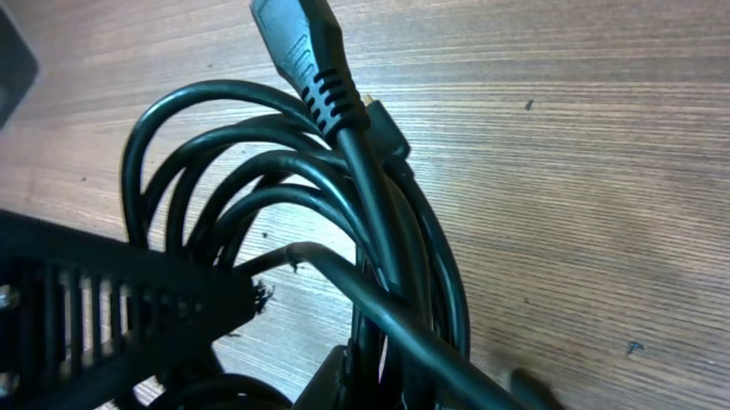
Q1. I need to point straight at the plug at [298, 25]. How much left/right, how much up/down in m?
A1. 0.022 metres left; 0.074 metres up

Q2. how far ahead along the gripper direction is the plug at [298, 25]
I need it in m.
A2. around 0.036 metres

